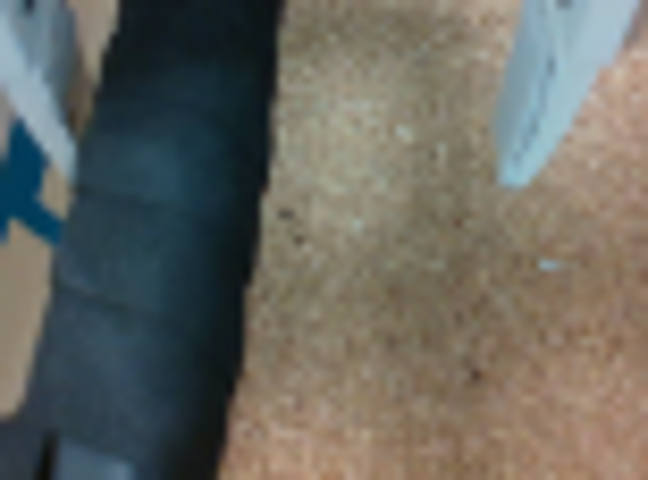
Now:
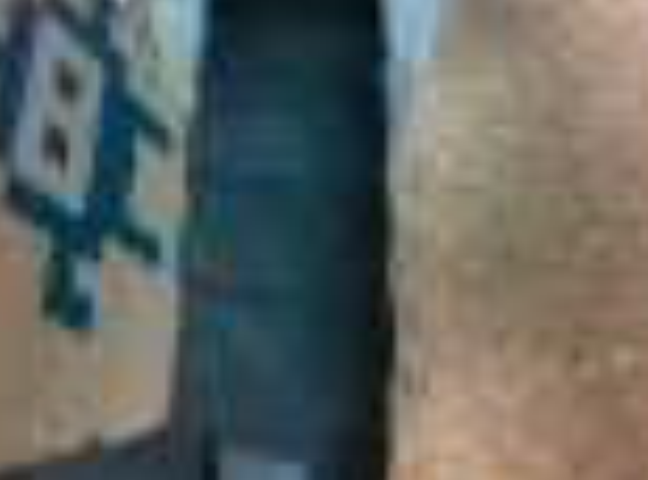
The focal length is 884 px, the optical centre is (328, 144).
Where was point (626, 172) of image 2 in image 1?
out of view
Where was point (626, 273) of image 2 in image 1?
out of view
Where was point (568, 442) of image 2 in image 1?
[637, 449]
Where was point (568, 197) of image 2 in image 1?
out of view
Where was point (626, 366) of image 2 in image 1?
out of view
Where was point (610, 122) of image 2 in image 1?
out of view
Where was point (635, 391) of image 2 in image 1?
out of view
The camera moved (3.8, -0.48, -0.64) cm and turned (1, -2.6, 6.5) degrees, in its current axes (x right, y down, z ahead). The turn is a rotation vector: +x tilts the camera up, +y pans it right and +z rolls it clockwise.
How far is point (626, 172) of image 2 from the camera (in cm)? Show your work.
In image 1: out of view, so can't triangulate
Depth by eye ≈ 27.4 cm
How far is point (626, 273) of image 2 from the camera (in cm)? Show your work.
In image 1: out of view, so can't triangulate
Depth by eye ≈ 26.0 cm
